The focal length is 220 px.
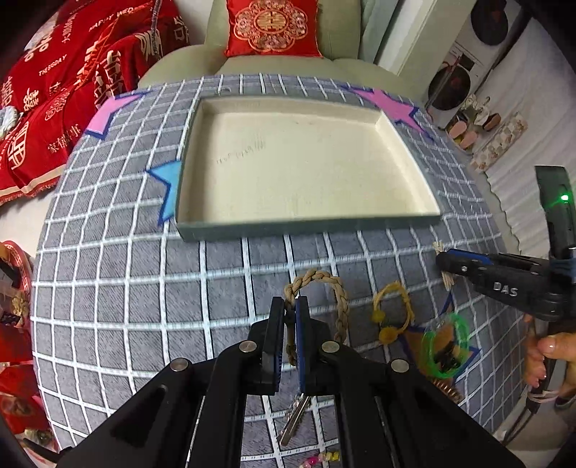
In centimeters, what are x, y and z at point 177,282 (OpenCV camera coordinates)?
(-9.8, 3.1, 17.4)

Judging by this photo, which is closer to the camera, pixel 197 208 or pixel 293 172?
pixel 197 208

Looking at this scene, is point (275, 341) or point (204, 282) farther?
point (204, 282)

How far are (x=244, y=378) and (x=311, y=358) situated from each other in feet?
0.079

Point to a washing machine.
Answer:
(464, 68)

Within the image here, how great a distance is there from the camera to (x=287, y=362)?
0.163m

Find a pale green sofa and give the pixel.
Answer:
[345,32]

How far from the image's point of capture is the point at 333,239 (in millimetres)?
216

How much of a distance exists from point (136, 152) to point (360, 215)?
0.285m

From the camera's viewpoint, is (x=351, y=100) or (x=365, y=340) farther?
(x=351, y=100)

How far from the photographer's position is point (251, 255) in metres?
0.195

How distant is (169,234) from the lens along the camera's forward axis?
19.0 cm

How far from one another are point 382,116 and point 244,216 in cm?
28.6

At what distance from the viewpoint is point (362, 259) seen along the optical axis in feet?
0.696

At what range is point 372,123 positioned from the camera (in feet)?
1.052

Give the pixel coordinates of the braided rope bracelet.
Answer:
[334,288]

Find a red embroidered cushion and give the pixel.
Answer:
(272,26)

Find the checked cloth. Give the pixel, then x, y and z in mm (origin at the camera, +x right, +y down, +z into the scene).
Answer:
(107, 288), at (-173, 40, 155)

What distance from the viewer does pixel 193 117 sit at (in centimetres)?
21.6

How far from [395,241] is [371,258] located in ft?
0.138

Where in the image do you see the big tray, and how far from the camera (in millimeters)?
(306,224), 192 millimeters

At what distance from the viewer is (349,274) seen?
203 millimetres

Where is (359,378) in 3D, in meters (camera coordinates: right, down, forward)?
(0.021, 0.041, 0.057)
